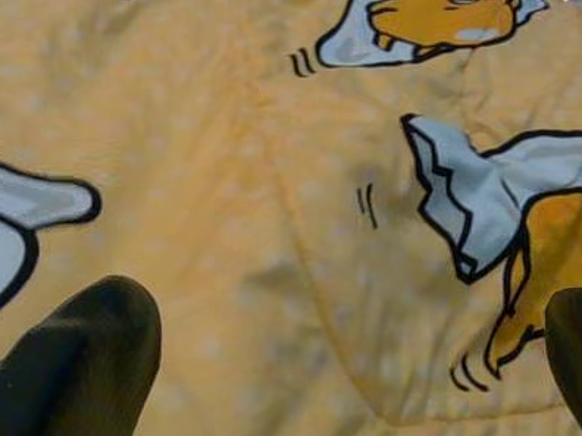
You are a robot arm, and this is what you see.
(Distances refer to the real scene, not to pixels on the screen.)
distance from the spot at pixel (312, 432) to the spot at pixel (375, 13) is roughly thirty-seven centimetres
Measured from the camera, the spot at pixel (312, 432) is twenty-six centimetres away.
Of the spot at pixel (366, 358) and the spot at pixel (375, 13), the one sitting further away is the spot at pixel (375, 13).
Of the spot at pixel (544, 132) and the spot at pixel (381, 216), the camera is closer to the spot at pixel (381, 216).
A straight line from the spot at pixel (381, 216) to the spot at pixel (579, 263) would be eighteen centimetres long.
